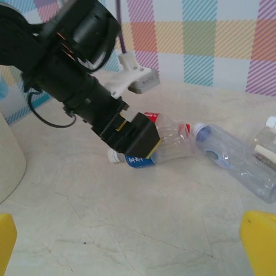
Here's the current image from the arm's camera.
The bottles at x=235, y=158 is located 32 centimeters from the end effector's fingertips.
